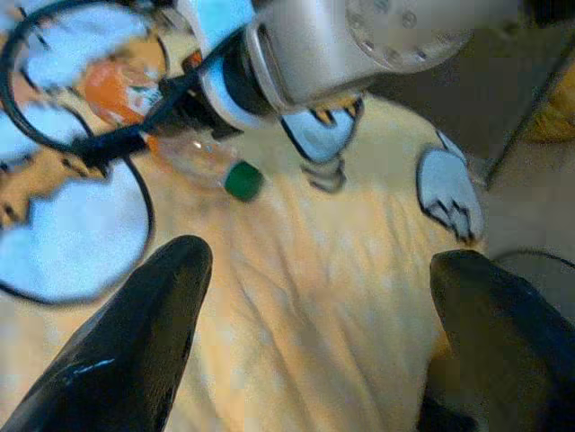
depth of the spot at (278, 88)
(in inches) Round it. 7 in
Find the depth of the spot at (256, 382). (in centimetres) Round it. 22 cm
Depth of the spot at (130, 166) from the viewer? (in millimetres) 301 mm
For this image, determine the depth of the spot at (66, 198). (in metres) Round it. 0.28 m
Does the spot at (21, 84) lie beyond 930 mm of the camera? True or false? false
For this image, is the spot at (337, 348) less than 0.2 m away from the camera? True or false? false
